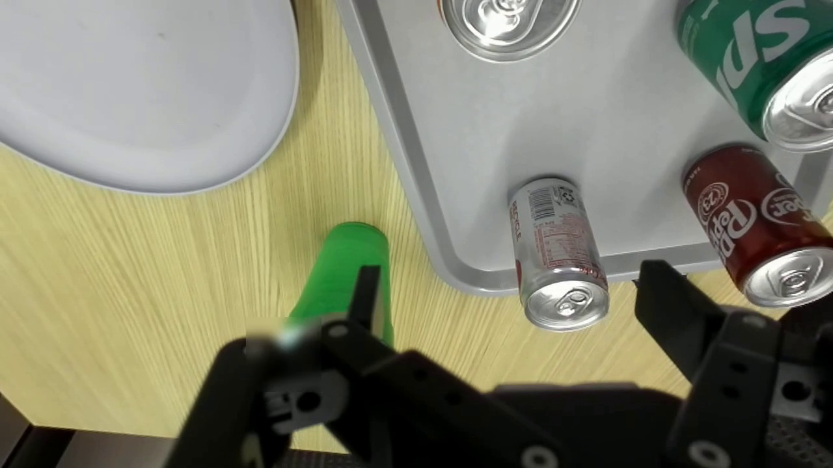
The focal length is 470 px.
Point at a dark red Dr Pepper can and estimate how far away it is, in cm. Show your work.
Pixel: (748, 214)
Opposite edges: (716, 148), (809, 301)
Apparent size = sqrt((809 - 716)^2 + (301 - 148)^2) = 179 px
True size: about 11.4 cm
Depth = focal length * true size / apparent size = 470 * 11.4 / 179 = 29.9 cm
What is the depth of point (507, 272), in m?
0.439
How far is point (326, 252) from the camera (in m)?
0.389
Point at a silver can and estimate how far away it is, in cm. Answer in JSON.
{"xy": [563, 240], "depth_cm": 31.1}
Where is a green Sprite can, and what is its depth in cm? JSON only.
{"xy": [755, 58], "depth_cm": 21.2}
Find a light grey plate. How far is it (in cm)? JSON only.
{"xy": [142, 84], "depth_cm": 32.3}
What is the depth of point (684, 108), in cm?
32.0
